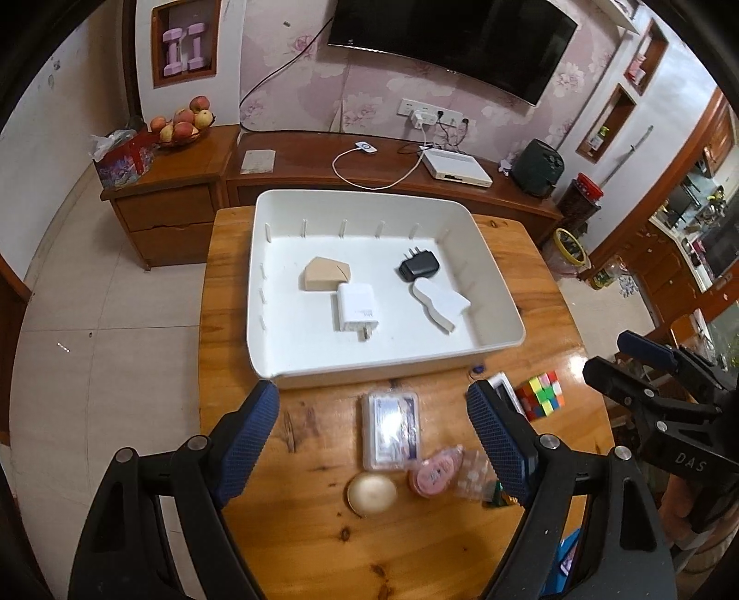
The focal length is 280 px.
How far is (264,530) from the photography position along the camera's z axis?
0.213 metres

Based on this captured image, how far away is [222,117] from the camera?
0.842 m

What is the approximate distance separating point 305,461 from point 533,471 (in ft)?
0.852

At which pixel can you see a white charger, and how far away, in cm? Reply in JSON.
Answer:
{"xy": [357, 310], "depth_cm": 33.7}

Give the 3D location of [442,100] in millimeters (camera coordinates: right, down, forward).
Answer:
(339, -985, 1046)

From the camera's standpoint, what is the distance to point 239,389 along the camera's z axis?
0.284 meters

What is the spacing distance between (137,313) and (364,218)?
1.073m

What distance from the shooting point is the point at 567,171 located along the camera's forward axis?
1.335 m

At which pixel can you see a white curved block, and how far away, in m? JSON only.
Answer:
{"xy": [439, 303], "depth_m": 0.380}

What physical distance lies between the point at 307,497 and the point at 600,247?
2.132 meters

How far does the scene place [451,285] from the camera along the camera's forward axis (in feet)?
1.406

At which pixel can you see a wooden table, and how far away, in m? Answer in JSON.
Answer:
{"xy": [300, 545], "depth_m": 0.213}

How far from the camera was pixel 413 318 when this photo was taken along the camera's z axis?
38.0 cm

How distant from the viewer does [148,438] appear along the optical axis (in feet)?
2.241

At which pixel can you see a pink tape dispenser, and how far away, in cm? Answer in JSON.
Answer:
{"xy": [432, 473], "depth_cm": 26.9}

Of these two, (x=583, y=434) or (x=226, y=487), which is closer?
(x=226, y=487)

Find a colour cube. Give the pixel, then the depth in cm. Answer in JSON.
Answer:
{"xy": [543, 395], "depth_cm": 30.5}

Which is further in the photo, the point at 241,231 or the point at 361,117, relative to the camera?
the point at 361,117

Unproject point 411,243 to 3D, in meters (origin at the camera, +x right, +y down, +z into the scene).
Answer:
(0.068, -0.108, 0.453)

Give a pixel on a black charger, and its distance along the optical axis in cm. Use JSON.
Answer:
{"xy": [419, 266], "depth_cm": 40.2}

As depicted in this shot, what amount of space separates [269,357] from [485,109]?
4.909ft

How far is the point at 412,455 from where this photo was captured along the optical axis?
262mm

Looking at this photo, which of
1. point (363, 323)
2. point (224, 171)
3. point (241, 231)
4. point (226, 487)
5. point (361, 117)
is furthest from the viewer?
point (361, 117)
